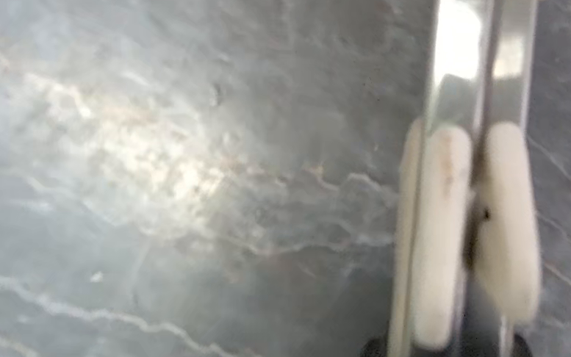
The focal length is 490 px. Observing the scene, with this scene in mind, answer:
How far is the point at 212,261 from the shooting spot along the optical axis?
0.343 feet

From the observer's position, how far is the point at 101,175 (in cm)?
10.2

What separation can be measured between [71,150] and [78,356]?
0.036 meters

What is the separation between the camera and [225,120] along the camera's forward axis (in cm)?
9.7

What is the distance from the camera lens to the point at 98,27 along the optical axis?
95 mm

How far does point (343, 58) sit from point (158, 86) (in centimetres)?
3.2

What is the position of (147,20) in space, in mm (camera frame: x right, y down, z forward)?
(-23, -26, 93)

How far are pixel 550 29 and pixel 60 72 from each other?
88mm

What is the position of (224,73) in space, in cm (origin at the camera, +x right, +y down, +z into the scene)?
(-1.0, -1.8, 9.4)

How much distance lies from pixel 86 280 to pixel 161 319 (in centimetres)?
1.4

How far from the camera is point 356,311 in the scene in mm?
104

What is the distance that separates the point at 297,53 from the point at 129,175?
0.036m

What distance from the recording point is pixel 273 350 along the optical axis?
108 mm

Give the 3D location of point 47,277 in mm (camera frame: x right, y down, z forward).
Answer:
(-39, 15, 108)

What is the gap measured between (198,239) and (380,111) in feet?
0.131

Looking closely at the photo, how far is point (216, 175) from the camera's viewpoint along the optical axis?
0.100 meters

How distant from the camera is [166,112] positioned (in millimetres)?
97

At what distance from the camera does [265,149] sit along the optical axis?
3.82 inches
